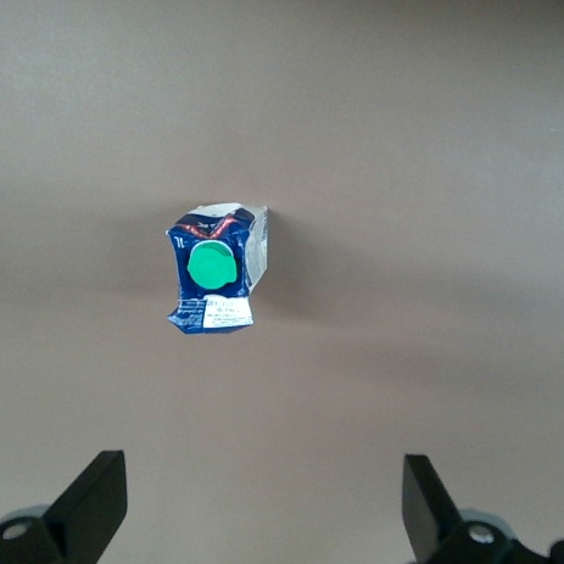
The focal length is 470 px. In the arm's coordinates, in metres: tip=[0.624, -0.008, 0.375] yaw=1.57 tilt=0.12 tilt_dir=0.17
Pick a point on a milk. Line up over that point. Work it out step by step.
Milk: at (218, 269)
Where the gripper would land: (280, 270)
Error right in the picture ≈ -0.040 m
Error up in the picture ≈ 0.037 m
Picture right, in the arm's axes = (cos(yaw), sin(yaw)) = (cos(1.57), sin(1.57)) = (0.001, 1.000)
Picture up, in the arm's axes = (-sin(yaw), cos(yaw)) = (-1.000, 0.001)
Move = error right × picture right + error up × picture up = -0.040 × (0.001, 1.000) + 0.037 × (-1.000, 0.001) = (-0.037, -0.040) m
Goal = tip + move = (0.624, -0.008) + (-0.037, -0.040) = (0.587, -0.048) m
Distance to move = √((-0.037)² + (-0.040)²) = 0.054 m
Lined up already (within 0.02 m)? 0.054 ≥ 0.02, so no
